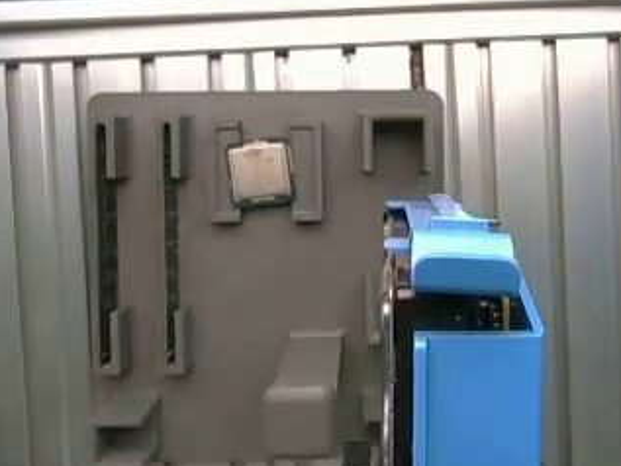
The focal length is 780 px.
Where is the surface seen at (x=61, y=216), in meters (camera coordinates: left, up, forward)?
(0.146, 0.011, 0.478)

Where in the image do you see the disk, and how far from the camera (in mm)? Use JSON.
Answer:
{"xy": [463, 363], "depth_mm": 112}

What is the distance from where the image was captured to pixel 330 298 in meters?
0.462

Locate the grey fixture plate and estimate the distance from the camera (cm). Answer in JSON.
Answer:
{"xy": [194, 380], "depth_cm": 47.3}

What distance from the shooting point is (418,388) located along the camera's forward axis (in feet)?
0.368

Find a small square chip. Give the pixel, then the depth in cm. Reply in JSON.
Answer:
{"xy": [259, 175], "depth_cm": 44.6}

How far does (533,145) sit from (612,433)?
0.183 meters

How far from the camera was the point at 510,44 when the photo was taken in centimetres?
44.7

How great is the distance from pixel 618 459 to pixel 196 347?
0.264 meters

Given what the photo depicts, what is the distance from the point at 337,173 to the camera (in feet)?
1.485

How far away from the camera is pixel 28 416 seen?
0.493 m

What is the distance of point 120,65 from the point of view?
18.34 inches

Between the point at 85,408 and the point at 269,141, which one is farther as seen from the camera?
the point at 85,408

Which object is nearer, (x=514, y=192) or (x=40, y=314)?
(x=514, y=192)

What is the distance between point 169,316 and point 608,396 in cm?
26.6

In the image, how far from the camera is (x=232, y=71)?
0.461 meters

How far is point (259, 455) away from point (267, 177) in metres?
0.166

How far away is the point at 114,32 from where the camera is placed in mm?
466

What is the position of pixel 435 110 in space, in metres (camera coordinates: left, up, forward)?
(-0.073, 0.072, 0.446)
